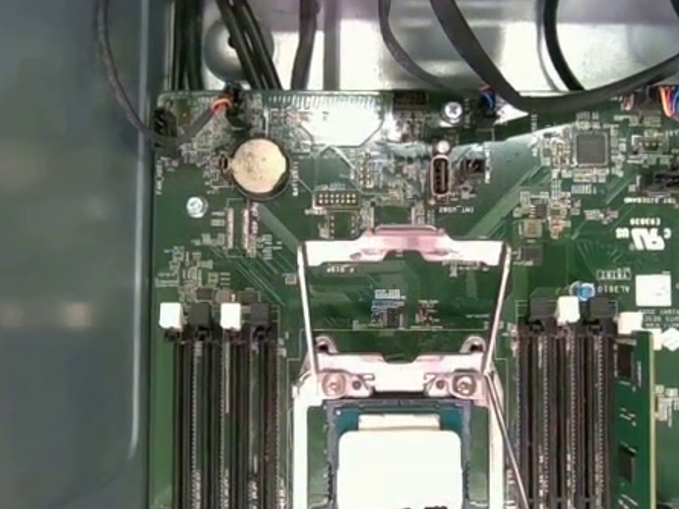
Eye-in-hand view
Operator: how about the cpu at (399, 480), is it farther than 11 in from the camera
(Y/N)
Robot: N
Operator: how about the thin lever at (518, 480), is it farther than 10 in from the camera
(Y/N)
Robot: N
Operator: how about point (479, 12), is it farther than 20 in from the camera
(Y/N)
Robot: N
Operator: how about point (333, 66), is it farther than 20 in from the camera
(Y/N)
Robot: N
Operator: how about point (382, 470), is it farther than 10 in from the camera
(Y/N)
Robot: N
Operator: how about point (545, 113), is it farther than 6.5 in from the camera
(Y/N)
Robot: Y
